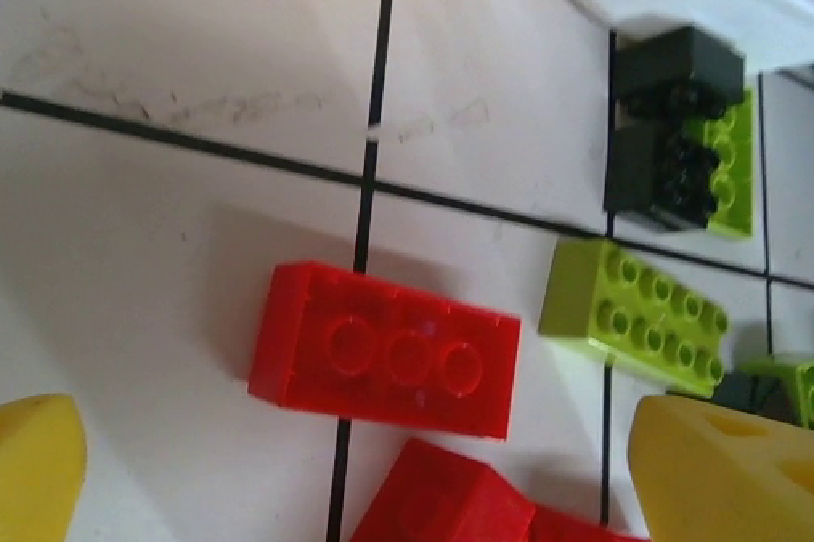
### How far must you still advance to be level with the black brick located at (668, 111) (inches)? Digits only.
5.6

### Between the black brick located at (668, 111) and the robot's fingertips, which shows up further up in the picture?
the black brick located at (668, 111)

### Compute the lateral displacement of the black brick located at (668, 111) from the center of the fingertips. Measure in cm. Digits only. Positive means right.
11.1

